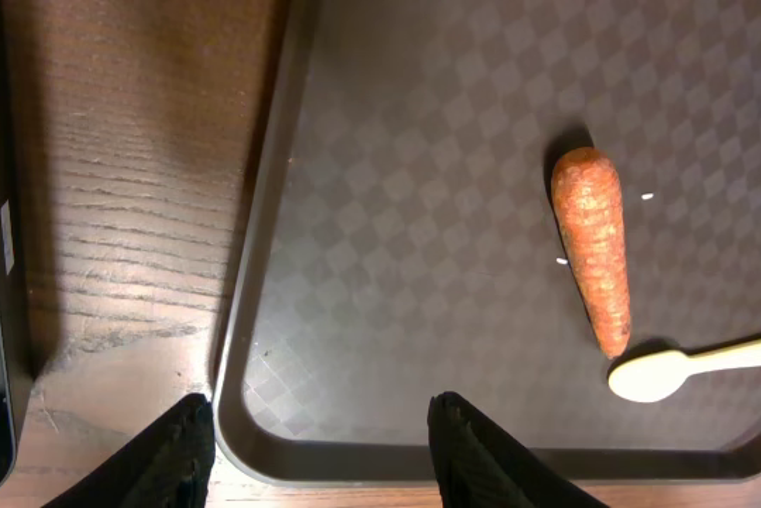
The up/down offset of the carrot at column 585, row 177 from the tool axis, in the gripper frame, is 18 mm up.
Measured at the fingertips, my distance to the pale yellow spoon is 264 mm.
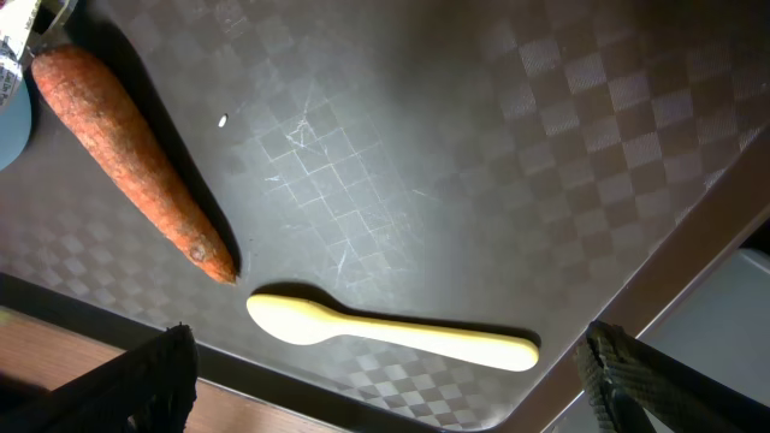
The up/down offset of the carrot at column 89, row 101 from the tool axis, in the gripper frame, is 49 mm up.
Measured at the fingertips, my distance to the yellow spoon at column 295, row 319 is 131 mm.
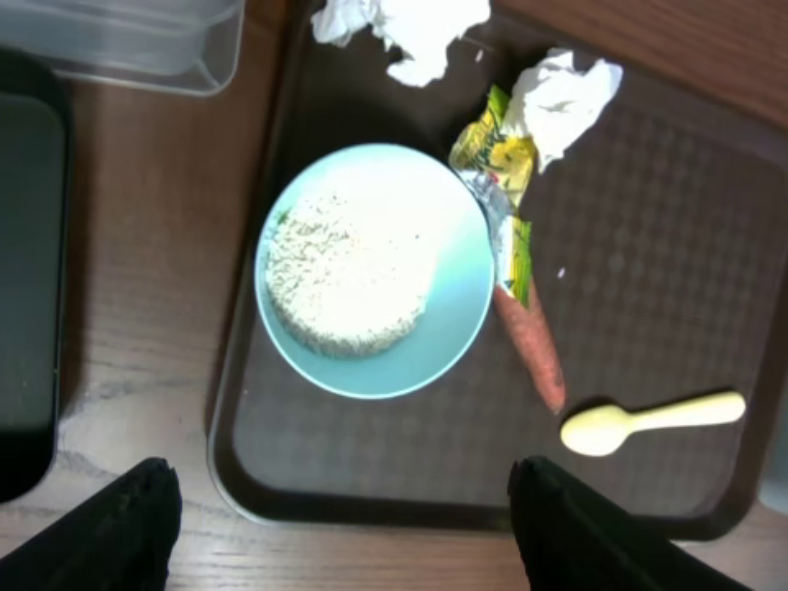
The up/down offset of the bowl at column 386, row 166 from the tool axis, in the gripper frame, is 15 mm up.
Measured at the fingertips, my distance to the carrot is 237 mm.
